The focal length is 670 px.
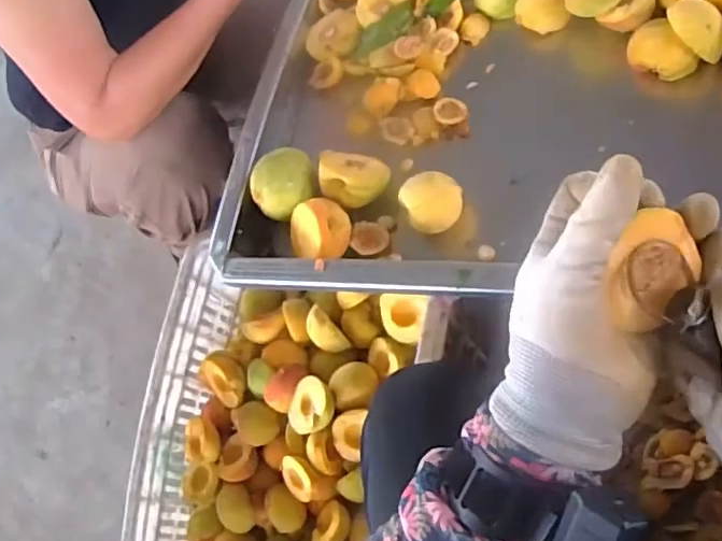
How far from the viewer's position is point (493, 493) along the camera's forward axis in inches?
11.20

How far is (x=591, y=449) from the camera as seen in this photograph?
0.277m

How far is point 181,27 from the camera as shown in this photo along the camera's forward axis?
0.664m

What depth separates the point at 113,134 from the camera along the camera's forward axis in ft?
2.400

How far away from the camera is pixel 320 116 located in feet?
2.352

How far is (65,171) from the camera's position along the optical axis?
3.153ft

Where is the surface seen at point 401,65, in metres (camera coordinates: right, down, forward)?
(0.032, -0.202, 0.639)

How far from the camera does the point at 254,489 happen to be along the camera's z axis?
78.1 centimetres

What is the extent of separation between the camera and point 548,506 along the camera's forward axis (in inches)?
10.95

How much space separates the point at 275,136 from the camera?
0.649 m

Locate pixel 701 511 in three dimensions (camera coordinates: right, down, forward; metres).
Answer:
(0.303, 0.225, 0.522)

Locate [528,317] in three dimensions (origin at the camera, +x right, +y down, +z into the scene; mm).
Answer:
(73, 21, 285)
